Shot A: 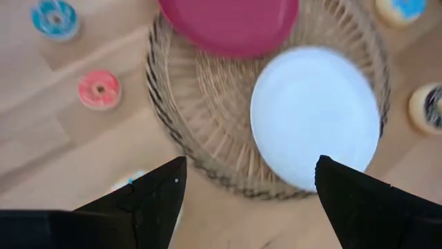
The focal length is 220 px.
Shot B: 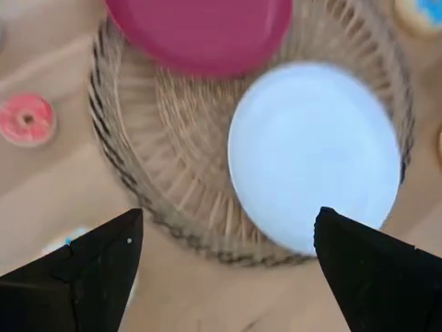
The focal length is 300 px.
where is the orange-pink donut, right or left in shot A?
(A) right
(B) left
(B)
